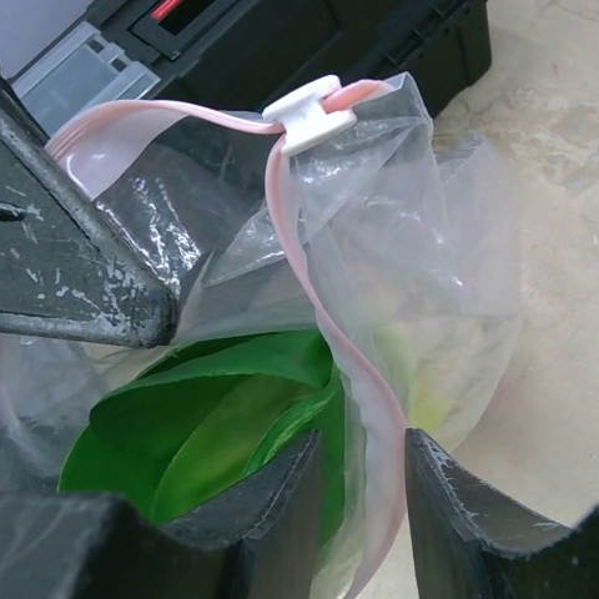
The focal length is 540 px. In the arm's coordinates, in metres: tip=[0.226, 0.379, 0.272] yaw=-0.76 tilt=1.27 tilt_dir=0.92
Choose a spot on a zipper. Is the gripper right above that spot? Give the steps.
Zipper: pixel (374, 387)
Where the gripper would land: (365, 444)
Gap right in the image ~ 0.007 m
Gap up in the image ~ 0.012 m
Image right, in the arm's axes = (cos(yaw), sin(yaw)) = (cos(-0.76), sin(-0.76)) = (0.725, -0.689)
Image up, in the arm's axes = (-sin(yaw), cos(yaw)) = (0.689, 0.725)
Move = gap right * image right + gap up * image up = 0.007 * (0.725, -0.689) + 0.012 * (0.689, 0.725) = (0.013, 0.004) m
Goal = tip + move = (0.226, 0.379) + (0.013, 0.004) = (0.239, 0.383) m
Distance to move = sqrt(0.013**2 + 0.004**2) = 0.014 m
Lined up (within 0.02 m)? 0.014 < 0.02, so yes
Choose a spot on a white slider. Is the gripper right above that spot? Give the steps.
White slider: pixel (311, 110)
Where the gripper would land: (365, 444)
Gap right in the image ~ 0.009 m, after correcting for the viewing angle (in raw pixels, the point is left of the landing spot)
Gap up in the image ~ 0.062 m
Image right, in the arm's axes = (cos(yaw), sin(yaw)) = (cos(-0.76), sin(-0.76)) = (0.725, -0.689)
Image up, in the arm's axes = (-sin(yaw), cos(yaw)) = (0.689, 0.725)
Move = gap right * image right + gap up * image up = 0.009 * (0.725, -0.689) + 0.062 * (0.689, 0.725) = (0.049, 0.039) m
Goal = tip + move = (0.226, 0.379) + (0.049, 0.039) = (0.275, 0.418) m
Distance to move = sqrt(0.049**2 + 0.039**2) = 0.063 m
Lined up (within 0.02 m)? 0.063 >= 0.02, so no
